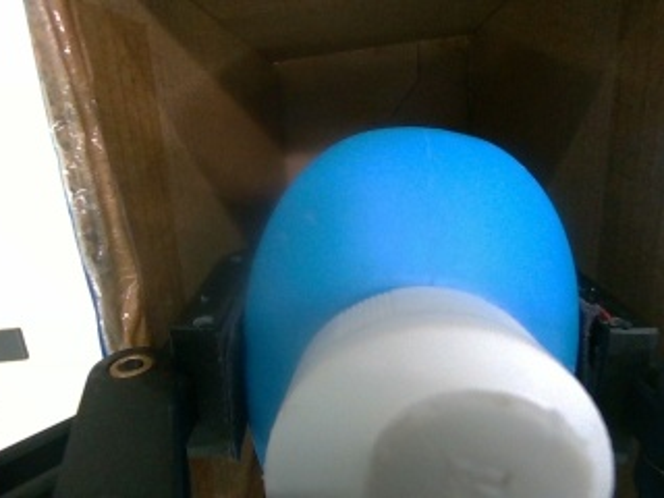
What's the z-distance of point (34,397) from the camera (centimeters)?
29.2cm

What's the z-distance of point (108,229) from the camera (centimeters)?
6.6cm

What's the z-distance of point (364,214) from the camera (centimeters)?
6.4cm

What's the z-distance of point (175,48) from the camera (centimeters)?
8.5cm

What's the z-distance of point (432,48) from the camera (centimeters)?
21.6cm

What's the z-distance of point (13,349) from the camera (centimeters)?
28.4cm

